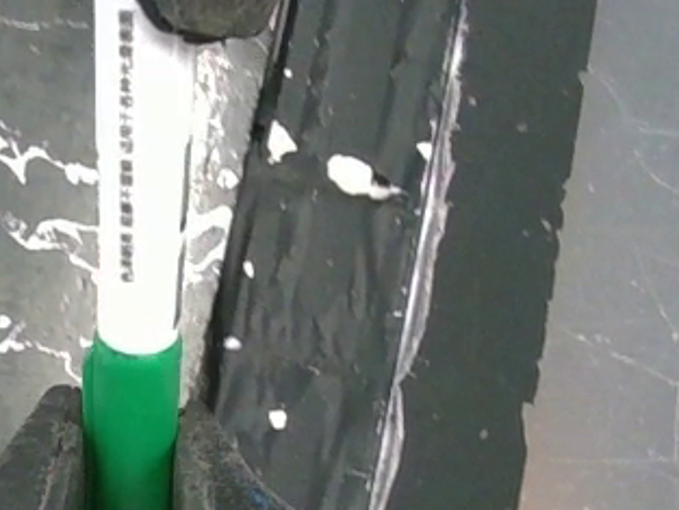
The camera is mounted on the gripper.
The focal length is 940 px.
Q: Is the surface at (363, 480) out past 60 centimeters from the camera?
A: No
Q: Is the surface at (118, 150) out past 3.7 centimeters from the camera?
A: Yes
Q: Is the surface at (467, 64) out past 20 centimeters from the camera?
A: Yes
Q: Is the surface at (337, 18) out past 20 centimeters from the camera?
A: Yes
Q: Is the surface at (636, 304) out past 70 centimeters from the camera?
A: No
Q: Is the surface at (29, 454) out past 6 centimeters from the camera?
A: Yes
